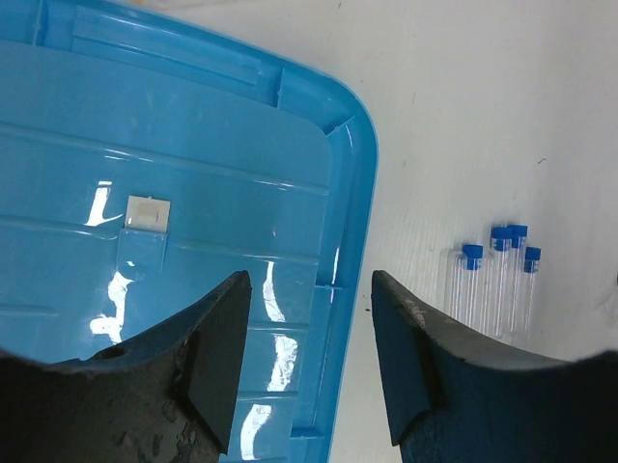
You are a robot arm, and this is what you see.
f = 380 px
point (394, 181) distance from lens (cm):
24.7
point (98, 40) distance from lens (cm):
17.9
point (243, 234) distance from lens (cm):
20.8
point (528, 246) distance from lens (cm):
29.0
